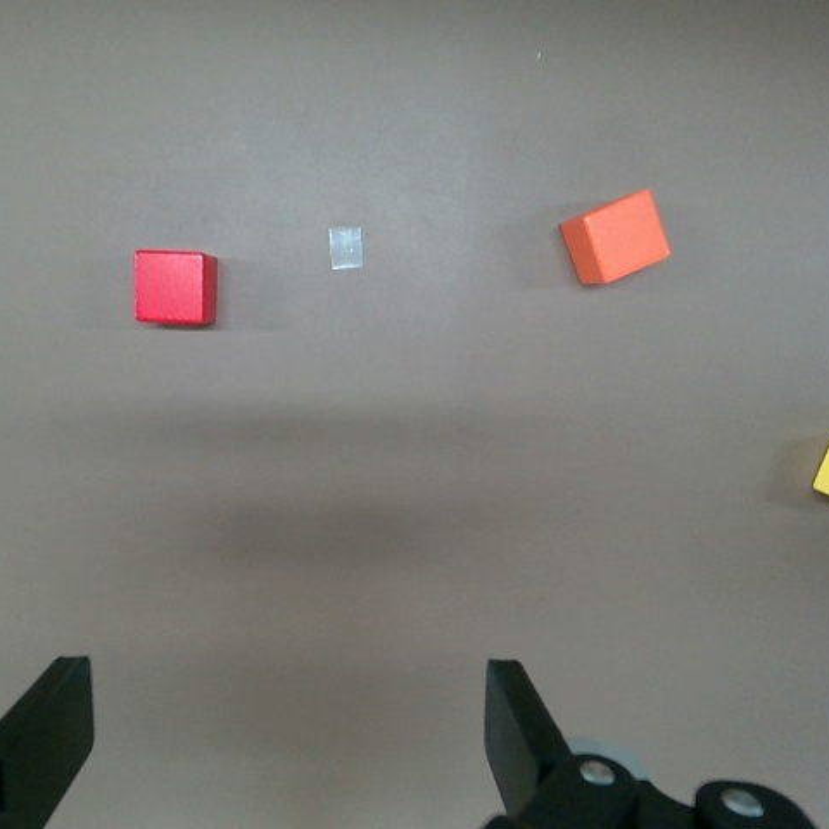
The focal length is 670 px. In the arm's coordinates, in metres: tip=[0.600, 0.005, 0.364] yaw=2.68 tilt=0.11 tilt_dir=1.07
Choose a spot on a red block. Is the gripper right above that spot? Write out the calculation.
Red block: pixel (177, 280)
Where the gripper would land: (322, 407)
Error right in the image: about -0.097 m
Error up in the image: about 0.099 m
Image right, in the arm's axes = (cos(yaw), sin(yaw)) = (cos(2.68), sin(2.68)) = (-0.895, 0.445)
Image up, in the arm's axes = (-sin(yaw), cos(yaw)) = (-0.445, -0.895)
Move = error right * image right + error up * image up = -0.097 * (-0.895, 0.445) + 0.099 * (-0.445, -0.895) = (0.043, -0.132) m
Target = tip + move = (0.600, 0.005) + (0.043, -0.132) = (0.643, -0.127) m
Distance to move = sqrt(0.043^2 + (-0.132)^2) = 0.139 m
Lined up (within 0.02 m)? 0.139 >= 0.02, so no
